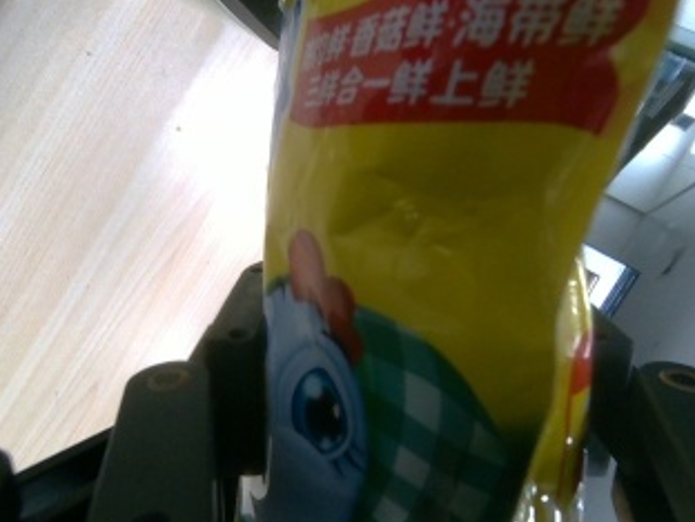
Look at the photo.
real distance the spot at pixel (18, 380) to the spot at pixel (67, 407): 59 millimeters
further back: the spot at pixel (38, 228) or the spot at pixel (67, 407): The spot at pixel (67, 407)
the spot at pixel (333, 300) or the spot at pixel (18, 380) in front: The spot at pixel (333, 300)
